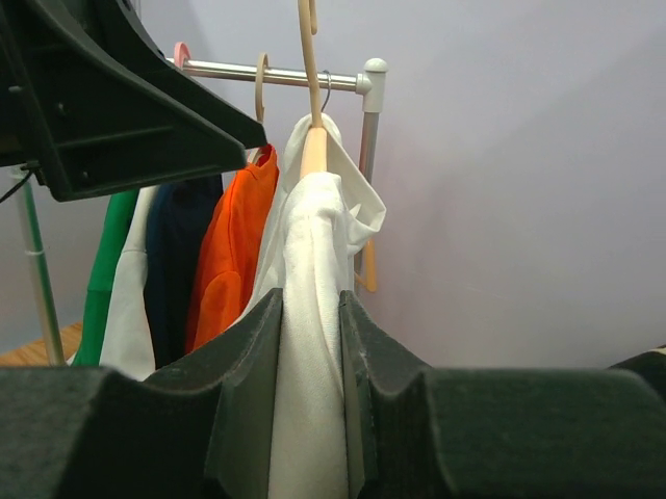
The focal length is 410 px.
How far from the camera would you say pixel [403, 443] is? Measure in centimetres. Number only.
4.6
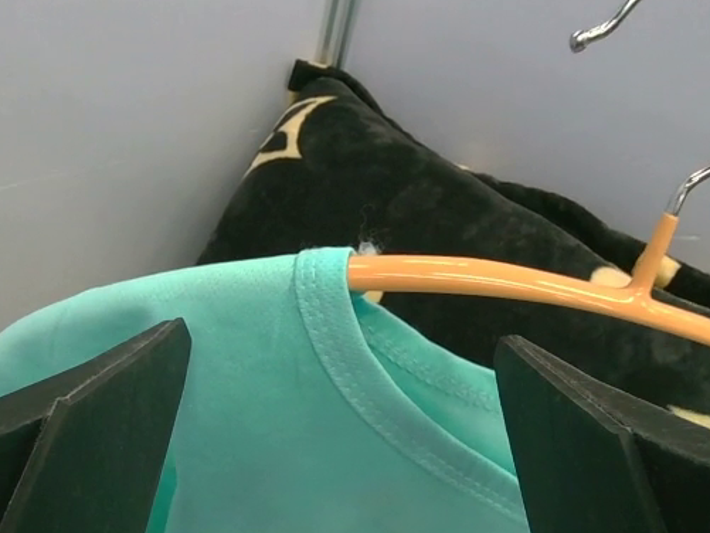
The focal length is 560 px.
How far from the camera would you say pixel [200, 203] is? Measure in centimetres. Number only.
70.0
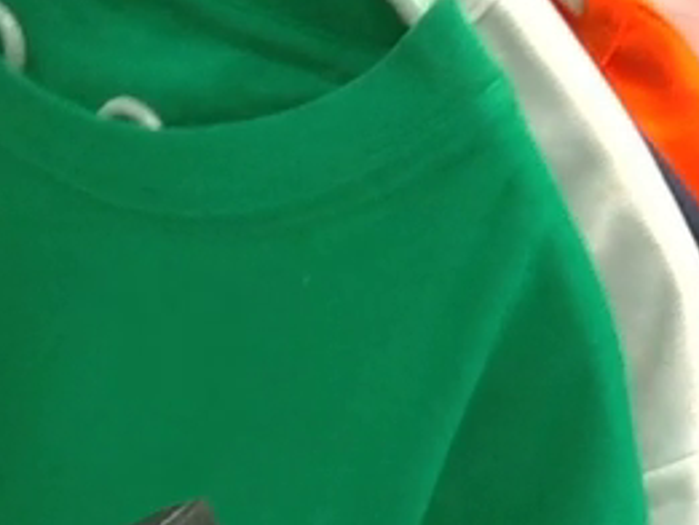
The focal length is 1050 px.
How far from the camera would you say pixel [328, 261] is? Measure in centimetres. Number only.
25.1
